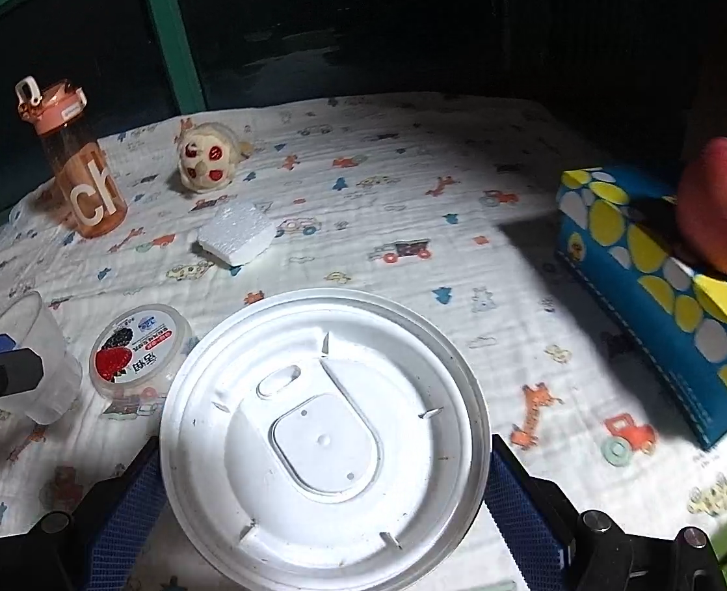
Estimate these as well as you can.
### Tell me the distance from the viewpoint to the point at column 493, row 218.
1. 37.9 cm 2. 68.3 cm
1.

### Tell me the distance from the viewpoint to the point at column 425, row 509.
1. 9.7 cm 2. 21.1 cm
1.

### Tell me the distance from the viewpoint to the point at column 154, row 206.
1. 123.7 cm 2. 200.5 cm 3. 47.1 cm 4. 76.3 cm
3.

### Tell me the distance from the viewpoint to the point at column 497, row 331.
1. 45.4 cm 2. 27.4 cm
2.

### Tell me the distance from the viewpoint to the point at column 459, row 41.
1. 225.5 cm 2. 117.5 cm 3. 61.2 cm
3.

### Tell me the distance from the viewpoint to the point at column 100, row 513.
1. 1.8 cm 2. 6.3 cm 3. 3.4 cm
2.

